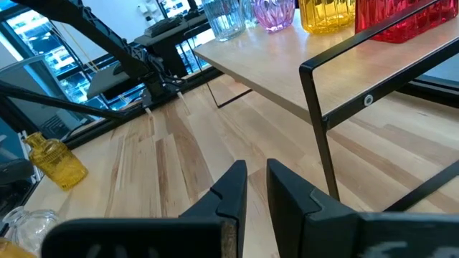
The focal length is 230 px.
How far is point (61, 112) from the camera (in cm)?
169.1
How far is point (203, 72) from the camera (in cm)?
77.7
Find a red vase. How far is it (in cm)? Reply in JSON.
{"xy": [435, 13], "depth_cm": 17.6}
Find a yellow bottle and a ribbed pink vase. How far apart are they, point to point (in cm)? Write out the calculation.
Yellow bottle: pixel (51, 157), depth ≈ 47.0 cm
Ribbed pink vase: pixel (275, 11), depth ≈ 33.4 cm
Offset across the image ≈ 48.8 cm
Depth offset = 47.0 − 33.4 = 13.6 cm
Straight-line distance = √(offset across the image² + depth offset²) = √(48.8² + 13.6²) = 50.7 cm
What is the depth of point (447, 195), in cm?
21.7
